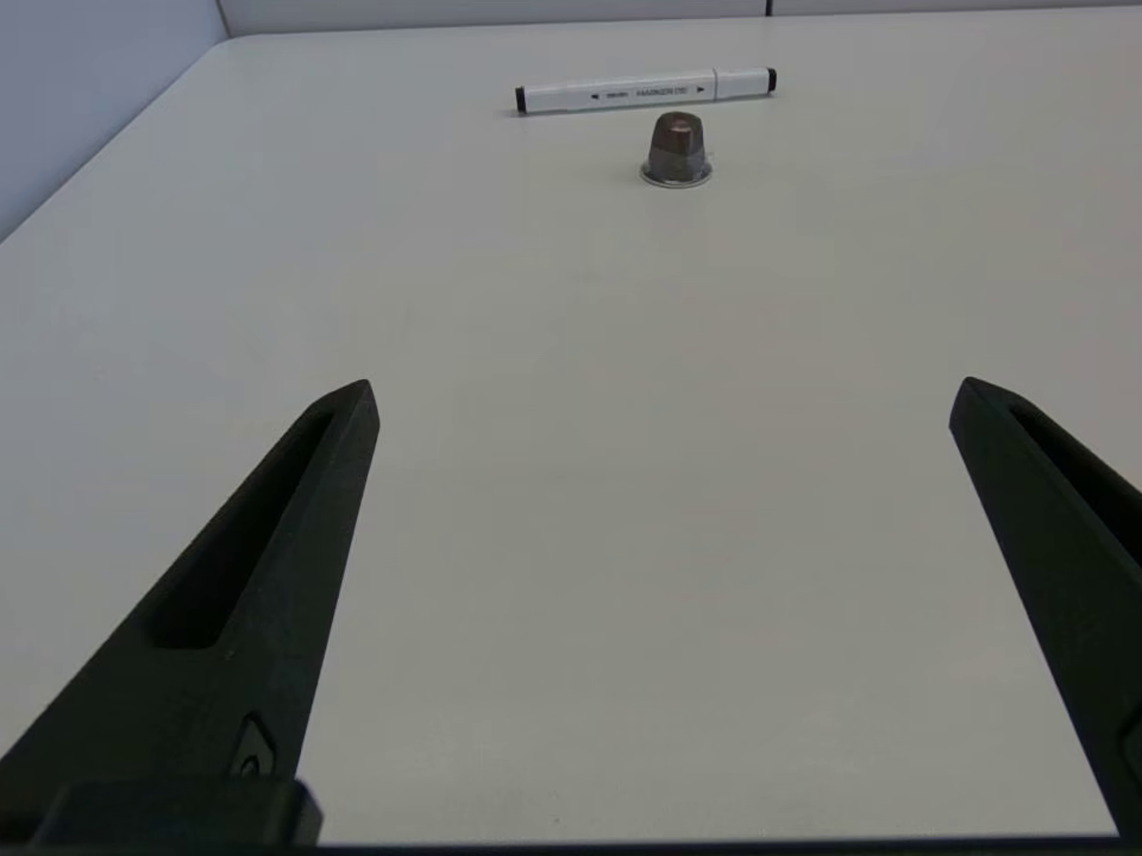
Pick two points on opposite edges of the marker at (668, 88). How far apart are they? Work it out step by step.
Real size ≈ 15.4 cm
Edges: (517, 101), (774, 80)
Size in pixels = √((774 − 517)² + (101 − 80)²) = 258 px
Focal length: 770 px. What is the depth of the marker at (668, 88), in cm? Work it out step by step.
Distance from the camera = focal length × real size / size in pixels = 770 × 15.4 / 258 = 46.0 cm
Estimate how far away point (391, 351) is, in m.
0.29
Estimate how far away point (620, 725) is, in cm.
18.4
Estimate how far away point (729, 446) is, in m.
0.25
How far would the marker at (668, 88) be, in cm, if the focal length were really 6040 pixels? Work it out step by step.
Distance from the camera = focal length × real size / size in pixels = 6040 × 15.4 / 258 = 360.5 cm
